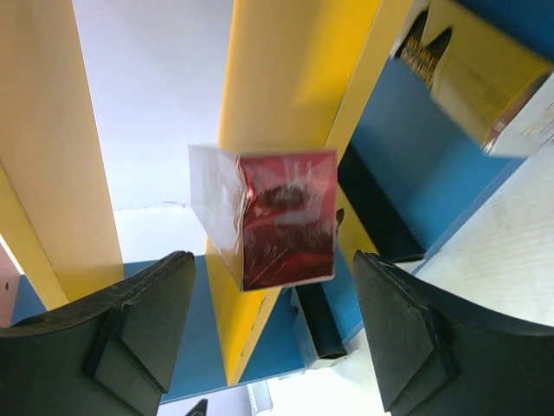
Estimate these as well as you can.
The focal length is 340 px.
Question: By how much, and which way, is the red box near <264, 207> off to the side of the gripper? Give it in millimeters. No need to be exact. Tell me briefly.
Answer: Looks like 1 mm left.

